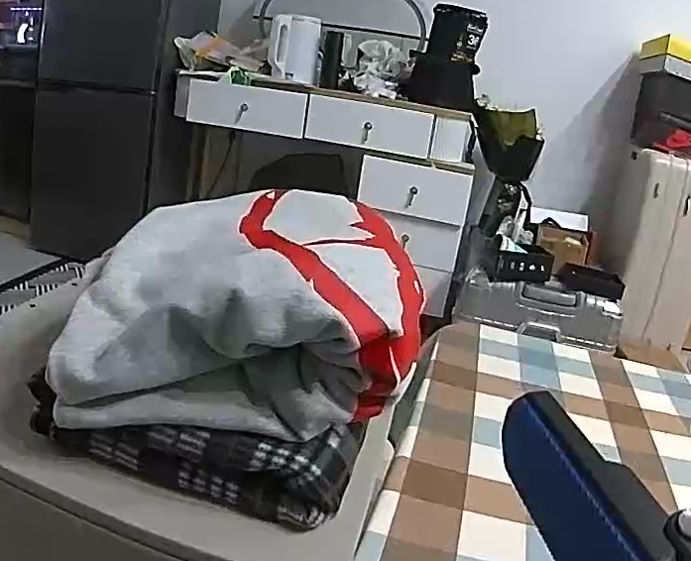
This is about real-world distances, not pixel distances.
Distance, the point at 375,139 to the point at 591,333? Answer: The distance is about 78 cm.
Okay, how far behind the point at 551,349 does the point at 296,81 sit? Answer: by 83 cm
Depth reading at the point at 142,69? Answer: Roughly 174 cm.
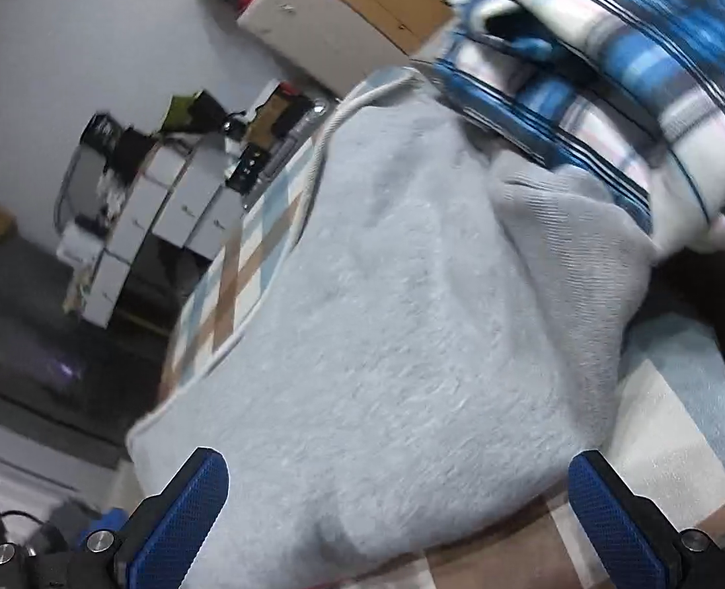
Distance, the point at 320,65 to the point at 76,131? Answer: The distance is about 123 cm.
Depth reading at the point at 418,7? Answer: Roughly 155 cm.
